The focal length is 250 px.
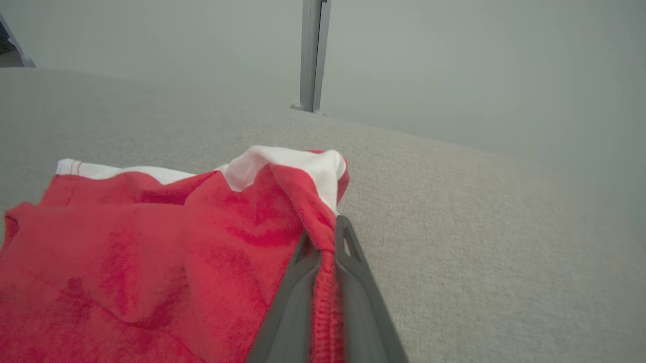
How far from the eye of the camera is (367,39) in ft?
1.713

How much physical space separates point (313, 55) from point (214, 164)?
482 mm

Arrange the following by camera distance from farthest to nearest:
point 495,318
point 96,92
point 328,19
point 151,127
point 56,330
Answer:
point 328,19
point 96,92
point 151,127
point 495,318
point 56,330

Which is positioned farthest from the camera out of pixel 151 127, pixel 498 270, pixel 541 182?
pixel 541 182

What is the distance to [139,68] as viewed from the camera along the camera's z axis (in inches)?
28.50

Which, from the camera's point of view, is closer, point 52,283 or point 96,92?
point 52,283

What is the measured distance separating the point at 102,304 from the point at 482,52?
2.158ft

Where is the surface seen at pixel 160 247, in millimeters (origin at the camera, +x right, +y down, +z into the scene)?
(-95, 27, 144)

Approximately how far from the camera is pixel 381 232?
0.654ft

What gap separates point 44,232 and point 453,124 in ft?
2.240

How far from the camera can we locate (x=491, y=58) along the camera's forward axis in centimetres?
48.1

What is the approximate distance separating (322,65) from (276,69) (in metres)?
0.125

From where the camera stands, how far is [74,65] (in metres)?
0.761

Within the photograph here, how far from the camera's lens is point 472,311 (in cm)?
16.3

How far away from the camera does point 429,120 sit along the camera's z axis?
0.596 metres

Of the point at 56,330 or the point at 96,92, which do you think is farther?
the point at 96,92

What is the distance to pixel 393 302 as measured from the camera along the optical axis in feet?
0.522

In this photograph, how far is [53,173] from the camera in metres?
0.203

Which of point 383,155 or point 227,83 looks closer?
point 383,155

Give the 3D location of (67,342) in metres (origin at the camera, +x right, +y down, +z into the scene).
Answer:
(-0.136, 0.075, 0.125)

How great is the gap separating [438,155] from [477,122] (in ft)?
1.144

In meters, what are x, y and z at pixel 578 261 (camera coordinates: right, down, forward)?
(0.226, 0.054, 0.210)

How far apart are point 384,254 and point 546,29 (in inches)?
21.98
